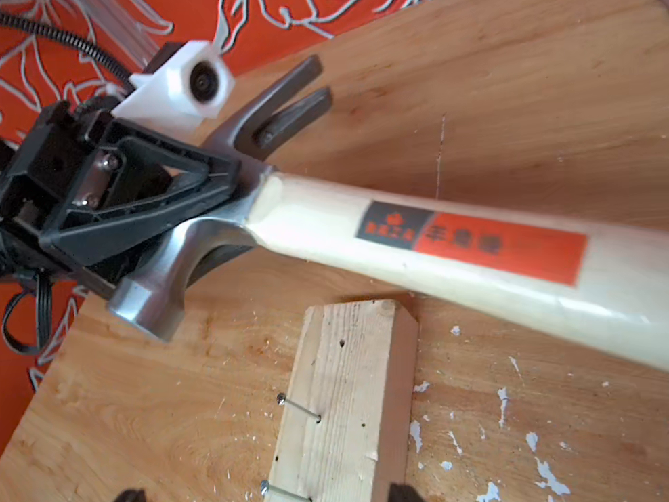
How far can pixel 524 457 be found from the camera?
283 mm

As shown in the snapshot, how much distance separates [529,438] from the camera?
287 millimetres

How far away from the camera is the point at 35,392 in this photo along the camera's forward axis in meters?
0.660

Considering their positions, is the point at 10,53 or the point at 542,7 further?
the point at 10,53

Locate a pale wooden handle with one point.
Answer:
[548, 280]

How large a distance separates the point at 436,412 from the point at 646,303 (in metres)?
0.219

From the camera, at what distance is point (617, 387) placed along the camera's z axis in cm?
28.1

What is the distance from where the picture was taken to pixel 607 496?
0.257 m

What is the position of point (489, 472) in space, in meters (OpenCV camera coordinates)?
(0.090, 0.123, 0.287)

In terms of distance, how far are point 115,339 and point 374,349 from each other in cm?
40.5

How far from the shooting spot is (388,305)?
33.6 centimetres

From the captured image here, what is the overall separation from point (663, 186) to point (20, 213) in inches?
14.91

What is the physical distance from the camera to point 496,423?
0.300 metres

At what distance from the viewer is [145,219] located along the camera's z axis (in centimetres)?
17.9

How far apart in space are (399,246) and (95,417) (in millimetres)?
505

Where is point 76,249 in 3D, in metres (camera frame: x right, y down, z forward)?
(-0.114, -0.001, 0.186)

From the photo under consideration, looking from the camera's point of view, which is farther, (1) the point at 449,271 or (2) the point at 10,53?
(2) the point at 10,53
